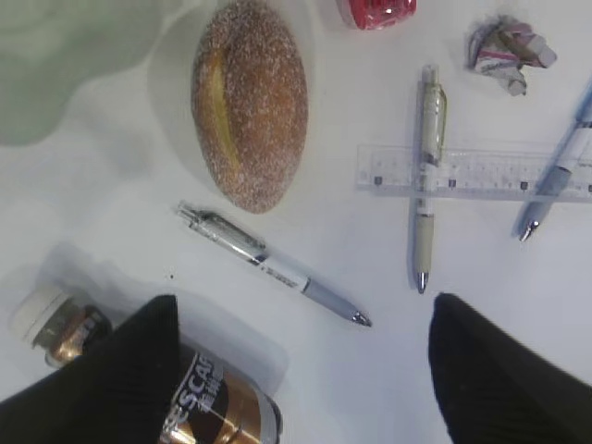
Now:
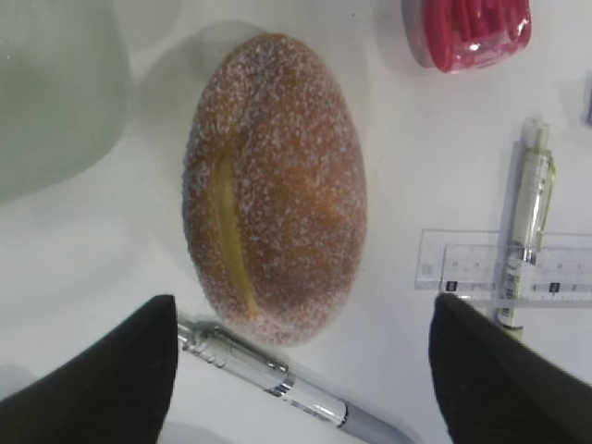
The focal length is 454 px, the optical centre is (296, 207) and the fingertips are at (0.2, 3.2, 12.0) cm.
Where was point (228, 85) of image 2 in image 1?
[219, 23]
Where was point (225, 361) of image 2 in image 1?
[218, 235]
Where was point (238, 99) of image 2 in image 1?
[225, 30]
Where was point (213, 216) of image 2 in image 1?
[210, 98]
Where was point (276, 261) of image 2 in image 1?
[249, 124]
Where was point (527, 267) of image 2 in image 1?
[432, 169]
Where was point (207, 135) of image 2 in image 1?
[206, 49]
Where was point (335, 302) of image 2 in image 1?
[288, 160]
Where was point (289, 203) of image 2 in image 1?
[255, 85]
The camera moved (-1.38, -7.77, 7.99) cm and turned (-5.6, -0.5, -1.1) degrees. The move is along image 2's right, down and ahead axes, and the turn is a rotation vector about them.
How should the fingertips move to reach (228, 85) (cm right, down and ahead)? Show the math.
Match in image 1: (219, 23)
Lens distortion: small
Without the rotation = (219, 23) rotated by (5.6, 0.5, 1.1) degrees = (224, -32)
Parallax in y = -32 - 85 = -117 px
Pixels from centre = -32 - 207 = -239 px
Depth = (focal length × move down - pixels from centre × move ahead) / parallax = (454 × (-7.77) - (-239) × 7.99) / (-117) = (-3527.58 - (-1909.61)) / (-117) = -1617.97 / (-117) = 13.8 cm
Right of the camera = (x - centre x) × depth / focal length = (228 - 296) × 13.8 / 454 = -2.1 cm
Down from the camera = (y - centre y) × depth / focal length = (85 - 207) × 13.8 / 454 = -3.7 cm
From the fingertips = (right, down, depth) - fingertips = (-2.1, -3.7, 13.8) - (0.2, 3.2, 12.0) = (-2.3, -6.9, 1.8) cm
If I closed now, would that point be between the fingertips? no
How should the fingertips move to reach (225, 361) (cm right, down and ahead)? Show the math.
Match in image 1: (218, 235)
Lens distortion: small
Without the rotation = (218, 235) rotated by (5.6, 0.5, 1.1) degrees = (222, 189)
Parallax in y = 189 - 361 = -172 px
Pixels from centre = 189 - 207 = -18 px
Depth = (focal length × move down - pixels from centre × move ahead) / parallax = (454 × (-7.77) - (-18) × 7.99) / (-172) = (-3527.58 - (-143.82)) / (-172) = -3383.76 / (-172) = 19.7 cm
Right of the camera = (x - centre x) × depth / focal length = (225 - 296) × 19.7 / 454 = -3.1 cm
Down from the camera = (y - centre y) × depth / focal length = (361 - 207) × 19.7 / 454 = 6.7 cm
From the fingertips = (right, down, depth) - fingertips = (-3.1, 6.7, 19.7) - (0.2, 3.2, 12.0) = (-3.3, 3.5, 7.7) cm
If I closed now, would that point be between the fingertips? no
